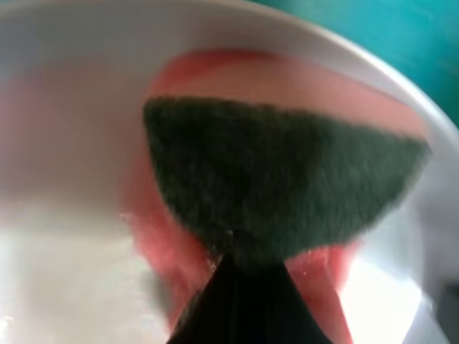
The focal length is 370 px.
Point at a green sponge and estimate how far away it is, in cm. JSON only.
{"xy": [279, 179], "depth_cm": 9.9}
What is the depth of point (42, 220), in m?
0.11
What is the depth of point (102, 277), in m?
0.11
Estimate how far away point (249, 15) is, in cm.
9.1
